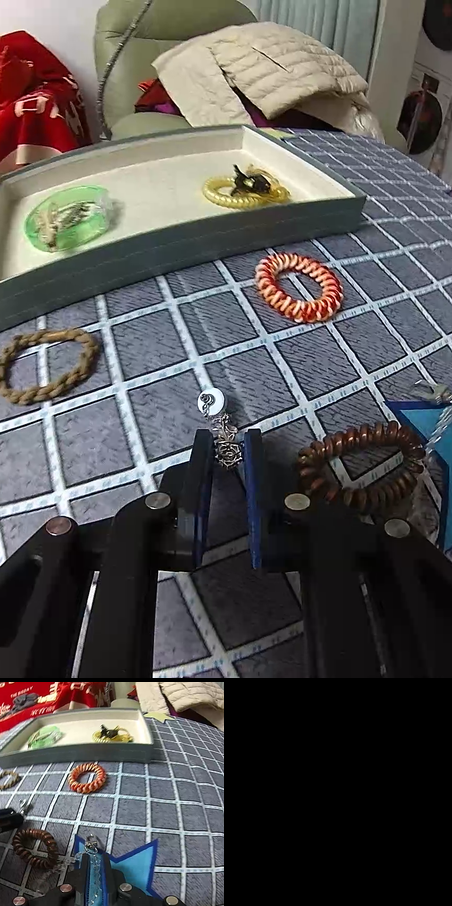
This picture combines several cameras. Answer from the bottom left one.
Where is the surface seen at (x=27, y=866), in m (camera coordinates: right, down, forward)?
(-0.086, 0.072, 0.126)

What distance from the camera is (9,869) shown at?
12.1 centimetres

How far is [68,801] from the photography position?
184 millimetres

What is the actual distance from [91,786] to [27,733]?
0.285 metres

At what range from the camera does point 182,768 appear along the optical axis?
229mm

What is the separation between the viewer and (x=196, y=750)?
0.276 meters

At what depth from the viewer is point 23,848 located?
0.426ft

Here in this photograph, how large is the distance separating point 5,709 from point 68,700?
1.095 m

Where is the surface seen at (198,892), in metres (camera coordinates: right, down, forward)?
(0.088, 0.088, 0.107)

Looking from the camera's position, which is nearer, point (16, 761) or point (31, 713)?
point (16, 761)

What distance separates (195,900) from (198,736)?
0.371 metres

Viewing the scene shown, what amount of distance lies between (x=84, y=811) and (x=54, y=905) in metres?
0.125

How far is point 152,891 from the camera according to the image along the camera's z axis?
11.2 cm

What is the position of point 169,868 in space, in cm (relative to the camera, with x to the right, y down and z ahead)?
(5.8, 6.8, 12.6)

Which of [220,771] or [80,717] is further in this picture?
[80,717]

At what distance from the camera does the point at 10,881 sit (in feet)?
0.367

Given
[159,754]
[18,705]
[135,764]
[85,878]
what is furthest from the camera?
[18,705]

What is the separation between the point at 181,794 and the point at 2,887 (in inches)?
9.66

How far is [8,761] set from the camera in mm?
235

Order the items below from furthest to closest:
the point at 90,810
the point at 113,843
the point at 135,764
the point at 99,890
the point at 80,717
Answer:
the point at 80,717, the point at 135,764, the point at 90,810, the point at 113,843, the point at 99,890

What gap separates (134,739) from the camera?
29.3 cm

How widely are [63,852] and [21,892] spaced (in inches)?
2.47

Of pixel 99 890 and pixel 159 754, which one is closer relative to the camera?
pixel 99 890
